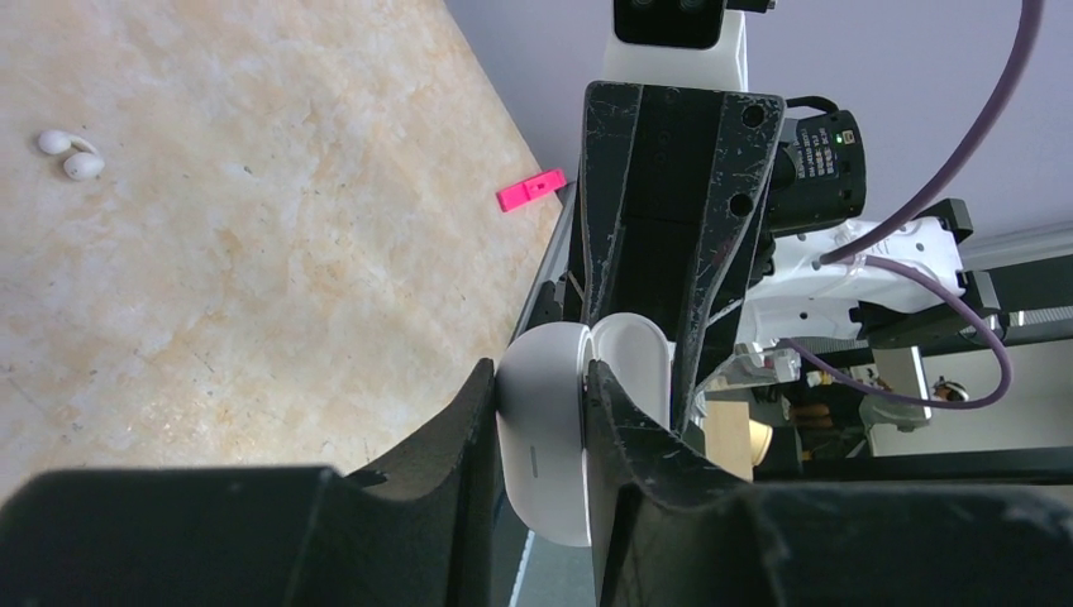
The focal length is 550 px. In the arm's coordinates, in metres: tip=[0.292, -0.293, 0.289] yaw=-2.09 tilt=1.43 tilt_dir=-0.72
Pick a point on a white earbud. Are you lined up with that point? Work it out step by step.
White earbud: at (84, 165)
Spot straight below the gripper: (129, 465)
Gap right in the image ≈ -0.073 m
Gap up in the image ≈ 0.146 m
Image right, in the arm's axes = (cos(yaw), sin(yaw)) = (cos(-2.09), sin(-2.09)) = (-0.496, -0.868)
Image up, in the arm's axes = (-sin(yaw), cos(yaw)) = (0.868, -0.496)
Move = gap right * image right + gap up * image up = -0.073 * (-0.496, -0.868) + 0.146 * (0.868, -0.496) = (0.163, -0.009) m
Goal = tip + move = (0.292, -0.293) + (0.163, -0.009) = (0.455, -0.302) m
Length of the move = sqrt(0.163^2 + (-0.009)^2) = 0.163 m
Lined up (within 0.02 m)? 0.163 >= 0.02, so no
